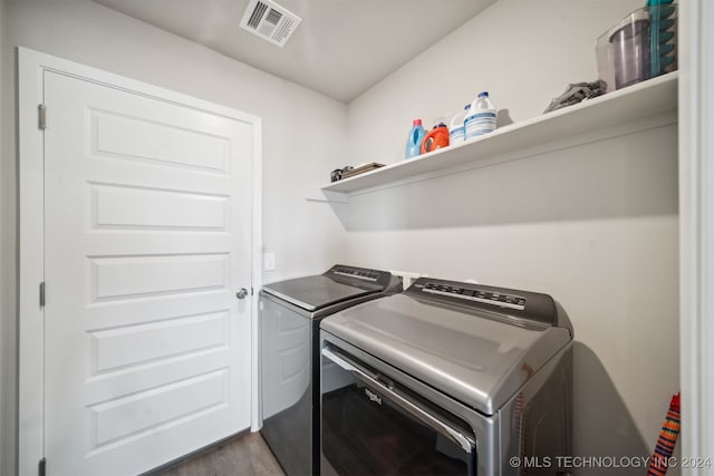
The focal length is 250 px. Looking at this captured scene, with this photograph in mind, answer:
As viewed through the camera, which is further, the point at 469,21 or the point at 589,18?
the point at 469,21

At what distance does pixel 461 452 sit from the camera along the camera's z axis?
63 cm

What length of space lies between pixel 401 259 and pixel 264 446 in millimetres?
1532

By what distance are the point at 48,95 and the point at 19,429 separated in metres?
1.55

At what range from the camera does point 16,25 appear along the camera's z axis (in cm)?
113

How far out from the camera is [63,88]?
1203 millimetres

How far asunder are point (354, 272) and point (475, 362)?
127 cm

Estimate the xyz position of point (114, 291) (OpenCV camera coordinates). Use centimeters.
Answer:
(-130, 29, 132)

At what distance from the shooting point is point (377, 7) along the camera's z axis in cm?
134

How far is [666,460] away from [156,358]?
2199 millimetres

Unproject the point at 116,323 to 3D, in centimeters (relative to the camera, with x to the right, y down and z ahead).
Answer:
(-129, 46, 132)

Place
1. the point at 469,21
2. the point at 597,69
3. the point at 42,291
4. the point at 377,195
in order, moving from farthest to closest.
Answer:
the point at 377,195 > the point at 469,21 > the point at 42,291 > the point at 597,69

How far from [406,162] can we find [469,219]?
485mm

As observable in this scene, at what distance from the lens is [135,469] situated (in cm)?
136

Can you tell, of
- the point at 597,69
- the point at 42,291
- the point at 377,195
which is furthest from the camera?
the point at 377,195

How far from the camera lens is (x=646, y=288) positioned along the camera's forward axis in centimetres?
90

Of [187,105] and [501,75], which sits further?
[187,105]

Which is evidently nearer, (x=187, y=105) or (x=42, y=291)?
(x=42, y=291)

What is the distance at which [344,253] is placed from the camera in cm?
227

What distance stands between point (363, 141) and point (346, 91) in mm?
440

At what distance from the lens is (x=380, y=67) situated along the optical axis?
5.97 ft

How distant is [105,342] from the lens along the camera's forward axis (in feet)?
4.26

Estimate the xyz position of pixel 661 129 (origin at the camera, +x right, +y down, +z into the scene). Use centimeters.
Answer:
(107, -38, 87)
